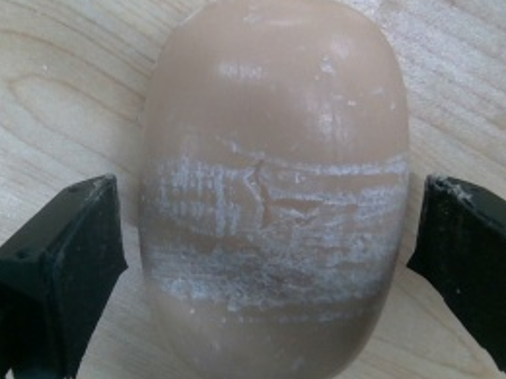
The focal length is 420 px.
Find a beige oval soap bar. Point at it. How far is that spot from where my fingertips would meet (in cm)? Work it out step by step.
Where the fingertips would meet: pixel (279, 220), depth ≈ 11.2 cm
Beige oval soap bar: pixel (277, 189), depth ≈ 7.2 cm
Ahead = object depth - fingertip depth = 7.2 - 11.2 = -4.0 cm
Right of the fingertips ≈ -0.4 cm
Down from the fingertips ≈ -0.8 cm
Total distance = sqrt(ahead^2 + right^2 + down^2) = sqrt((-4.0)^2 + (-0.4)^2 + (-0.8)^2) = 4.1 cm
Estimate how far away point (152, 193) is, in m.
0.078
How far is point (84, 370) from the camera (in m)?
0.124
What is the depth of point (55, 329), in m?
0.065
